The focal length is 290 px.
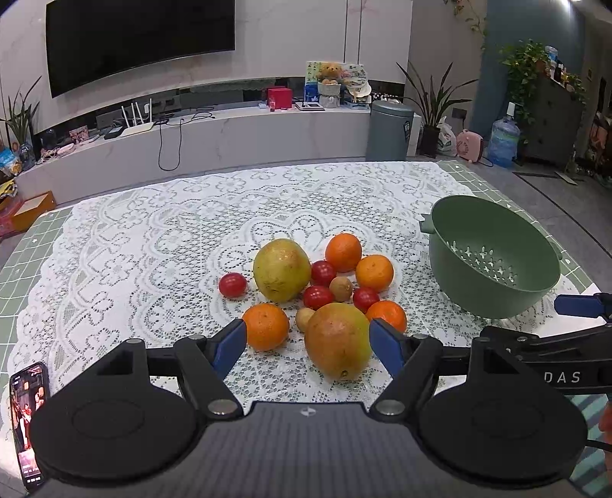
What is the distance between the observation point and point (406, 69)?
5.371 ft

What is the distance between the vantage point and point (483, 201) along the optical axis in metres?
0.369

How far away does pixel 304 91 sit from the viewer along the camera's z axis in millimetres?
1599

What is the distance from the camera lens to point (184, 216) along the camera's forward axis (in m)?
0.451

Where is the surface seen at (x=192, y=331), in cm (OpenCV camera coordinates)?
(-12.3, 8.1, 28.2)

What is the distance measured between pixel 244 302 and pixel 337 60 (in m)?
1.803

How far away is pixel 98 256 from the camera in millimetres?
366

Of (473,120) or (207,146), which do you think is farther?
(473,120)

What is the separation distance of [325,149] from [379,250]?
4.627ft

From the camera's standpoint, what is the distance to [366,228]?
0.434 meters

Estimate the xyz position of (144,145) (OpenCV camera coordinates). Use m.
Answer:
(-0.907, -0.611, 1.314)

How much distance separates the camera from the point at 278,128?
4.918 feet

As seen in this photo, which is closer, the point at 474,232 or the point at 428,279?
the point at 428,279

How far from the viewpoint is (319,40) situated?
140.4cm

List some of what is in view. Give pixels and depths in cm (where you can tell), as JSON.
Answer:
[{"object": "green colander", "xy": [493, 255], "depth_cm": 38.0}, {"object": "phone", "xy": [27, 421]}]

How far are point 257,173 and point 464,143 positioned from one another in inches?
78.20

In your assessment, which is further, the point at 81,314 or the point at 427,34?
the point at 427,34

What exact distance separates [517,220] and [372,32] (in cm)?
178.4
